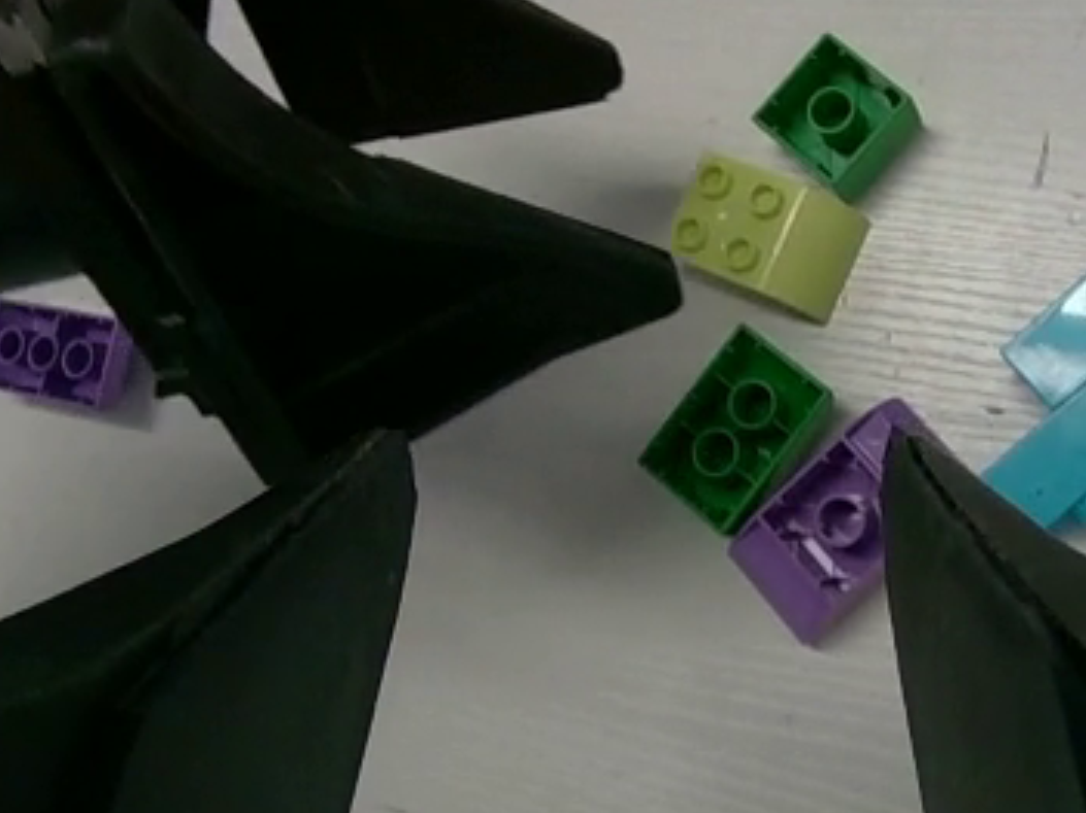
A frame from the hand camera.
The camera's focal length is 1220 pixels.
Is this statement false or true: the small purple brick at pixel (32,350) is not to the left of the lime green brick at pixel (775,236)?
false
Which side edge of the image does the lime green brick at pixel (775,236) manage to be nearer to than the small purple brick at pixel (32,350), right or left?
right
